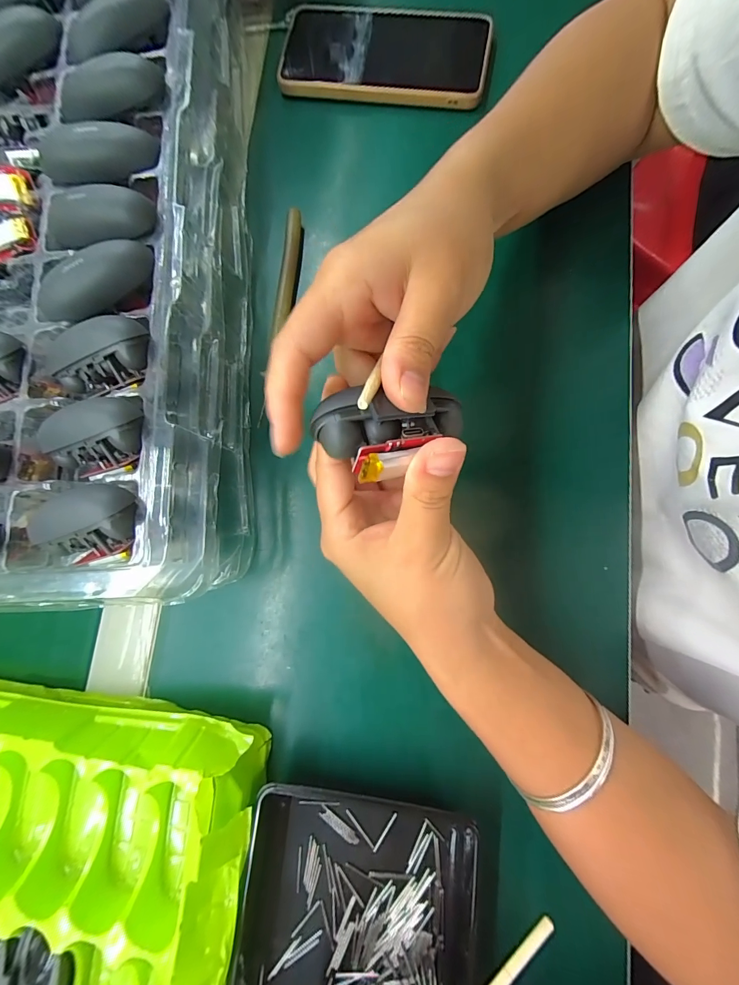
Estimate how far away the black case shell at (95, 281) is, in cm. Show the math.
Opposite edges: (37, 297), (154, 263)
Real size ≈ 6.4 cm
Size in pixels = √((154 - 37)² + (297 - 263)²) = 122 px
Focal length ≈ 370 px
Depth = focal length × real size / size in pixels = 370 × 6.4 / 122 = 19.4 cm
